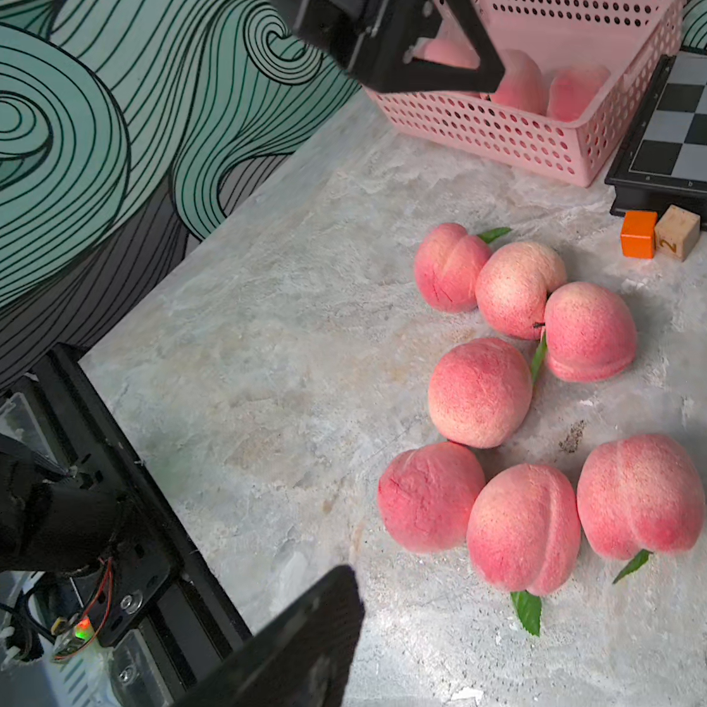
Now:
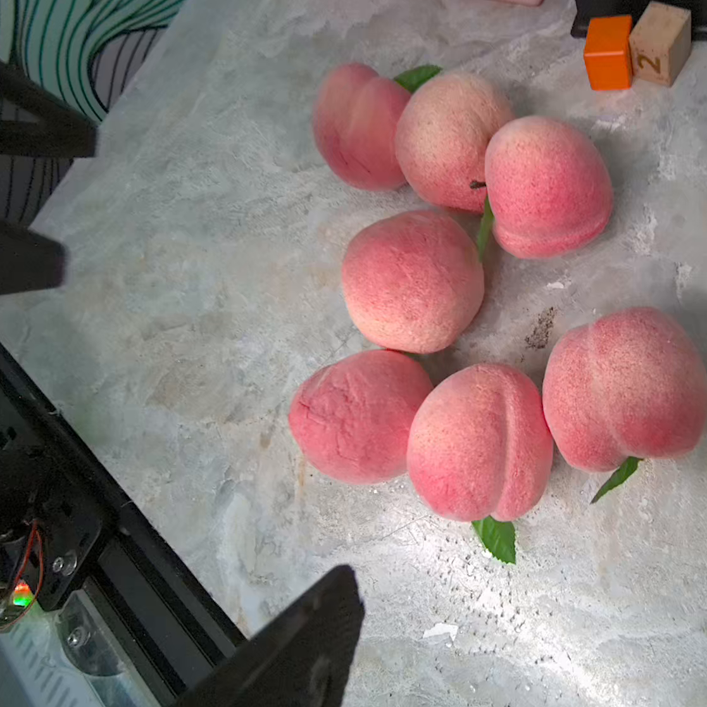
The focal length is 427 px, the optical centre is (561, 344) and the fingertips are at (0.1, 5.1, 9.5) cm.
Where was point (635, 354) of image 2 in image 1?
[652, 470]
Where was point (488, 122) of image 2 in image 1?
[549, 280]
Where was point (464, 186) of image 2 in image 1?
[526, 322]
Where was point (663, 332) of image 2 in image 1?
[673, 455]
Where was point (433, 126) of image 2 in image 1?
[510, 280]
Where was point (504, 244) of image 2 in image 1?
[552, 369]
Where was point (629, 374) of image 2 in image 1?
[647, 484]
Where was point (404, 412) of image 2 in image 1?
[466, 496]
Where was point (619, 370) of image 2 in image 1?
[640, 481]
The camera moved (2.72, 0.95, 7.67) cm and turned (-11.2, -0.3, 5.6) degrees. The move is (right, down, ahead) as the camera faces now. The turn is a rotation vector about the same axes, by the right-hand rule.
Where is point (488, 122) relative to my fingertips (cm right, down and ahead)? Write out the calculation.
In image 1: (549, 280)
Lens distortion: small, but non-square pixels can throw off triangulation
Depth ≈ 25.9 cm
Right of the camera ≈ -4.4 cm
Down from the camera ≈ -12.6 cm
From the fingertips = (right, down, depth) − fingertips = (-4.4, -12.6, 25.9) − (0.1, 5.1, 9.5) = (-4.5, -17.7, 16.4) cm
Would the fingertips close on that exact spot? no
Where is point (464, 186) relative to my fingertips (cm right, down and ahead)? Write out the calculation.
In image 1: (526, 322)
Lens distortion: small
Without the rotation = (526, 322) rotated by (11.2, 0.3, -5.6) degrees = (521, 240)
Parallax in x = 521 − 464 = 57 px
Pixels from centre = 521 − 561 = -40 px
Depth = (focal length × move right − pixels from centre × move ahead) ÷ parallax = (427 × 2.72 − (-40) × 7.67) ÷ 57 = (1161.44 − (-306.8)) ÷ 57 = 1468.24 ÷ 57 = 25.8 cm
Right of the camera ≈ -5.9 cm
Down from the camera ≈ -8.9 cm
From the fingertips = (right, down, depth) − fingertips = (-5.9, -8.9, 25.8) − (0.1, 5.1, 9.5) = (-6.0, -14.0, 16.3) cm
Would the fingertips close on that exact spot? no
